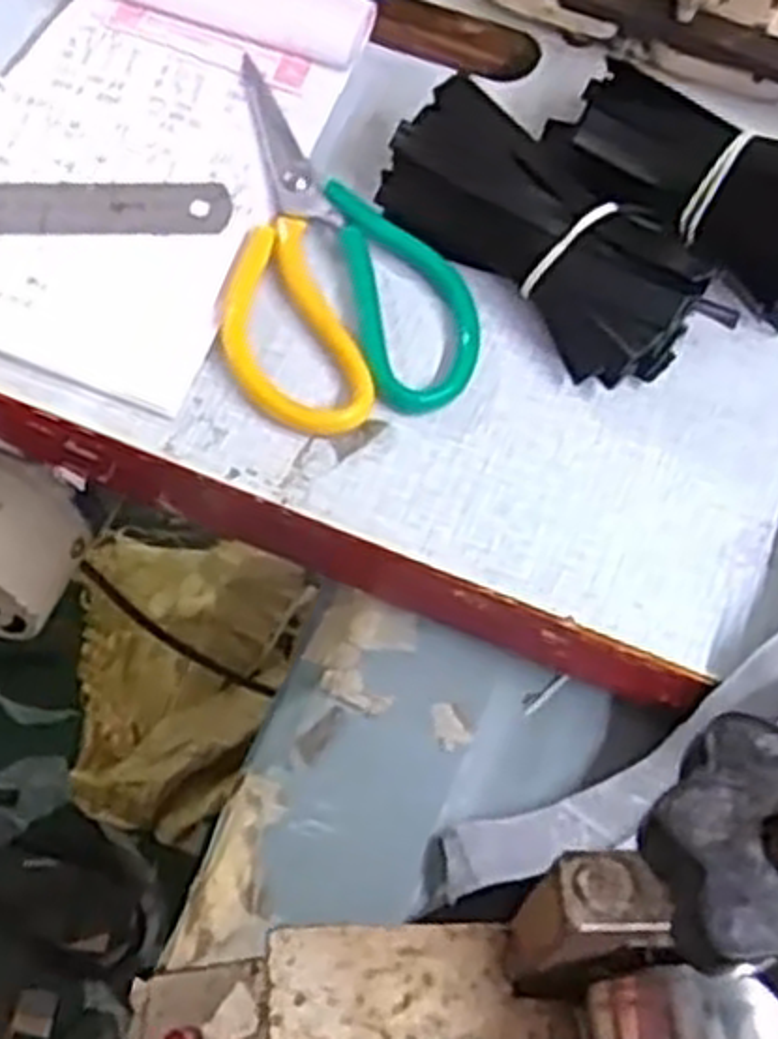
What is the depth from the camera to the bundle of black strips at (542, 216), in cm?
52.2
